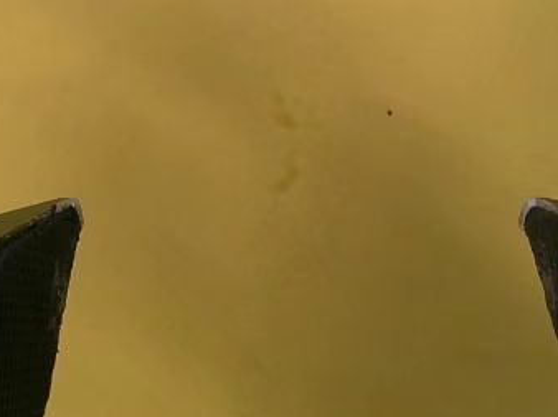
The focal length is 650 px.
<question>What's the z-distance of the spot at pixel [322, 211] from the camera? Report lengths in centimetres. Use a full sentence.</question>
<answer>In camera coordinates, the spot at pixel [322, 211] has a depth of 18.5 cm.</answer>
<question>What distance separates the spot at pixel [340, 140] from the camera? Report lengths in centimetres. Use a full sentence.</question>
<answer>The depth of the spot at pixel [340, 140] is 19.3 cm.</answer>
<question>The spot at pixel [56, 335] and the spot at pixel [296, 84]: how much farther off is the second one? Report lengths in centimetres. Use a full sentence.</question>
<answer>How much farther the spot at pixel [296, 84] is than the spot at pixel [56, 335] from the camera: 10.5 cm.</answer>
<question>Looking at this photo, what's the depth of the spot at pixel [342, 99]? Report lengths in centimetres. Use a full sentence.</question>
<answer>The spot at pixel [342, 99] has a depth from the camera of 19.7 cm.</answer>
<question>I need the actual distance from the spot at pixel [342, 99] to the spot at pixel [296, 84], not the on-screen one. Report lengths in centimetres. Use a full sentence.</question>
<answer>From the spot at pixel [342, 99] to the spot at pixel [296, 84] it is 1.5 cm.</answer>
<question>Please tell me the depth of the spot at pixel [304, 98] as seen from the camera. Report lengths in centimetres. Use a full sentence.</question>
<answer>The z-distance from the camera to the spot at pixel [304, 98] is 19.6 cm.</answer>
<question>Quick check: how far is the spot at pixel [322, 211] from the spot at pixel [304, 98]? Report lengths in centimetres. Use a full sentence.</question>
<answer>The Euclidean distance from the spot at pixel [322, 211] to the spot at pixel [304, 98] measures 3.6 cm.</answer>
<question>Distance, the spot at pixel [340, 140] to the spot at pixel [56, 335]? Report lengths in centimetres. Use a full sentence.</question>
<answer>The distance of the spot at pixel [340, 140] from the spot at pixel [56, 335] is about 11.8 cm.</answer>
